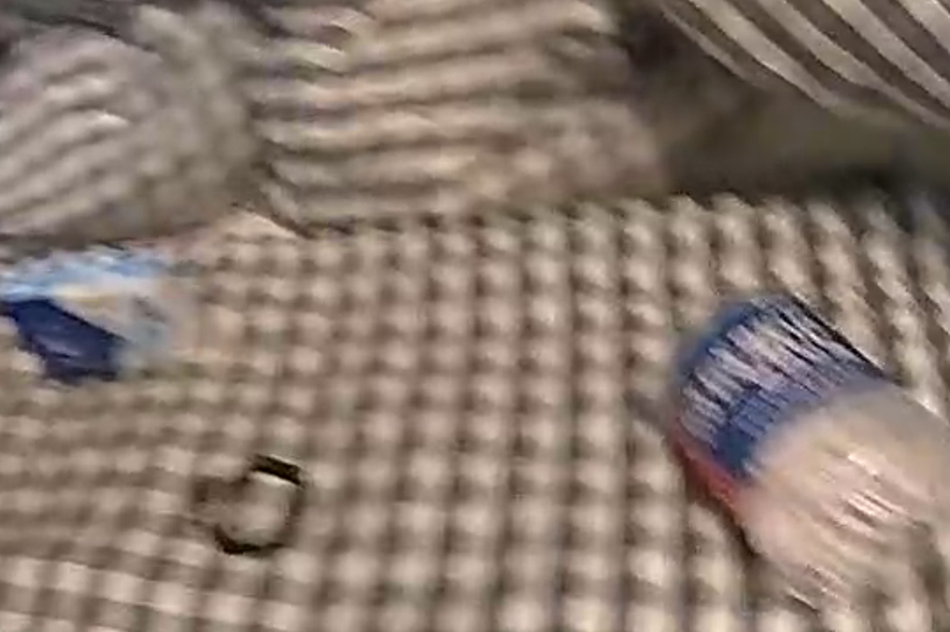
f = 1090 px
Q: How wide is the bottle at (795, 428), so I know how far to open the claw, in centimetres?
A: 5.8 cm
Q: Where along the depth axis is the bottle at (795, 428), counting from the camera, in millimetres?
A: 287 mm
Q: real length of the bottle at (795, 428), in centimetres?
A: 8.9 cm
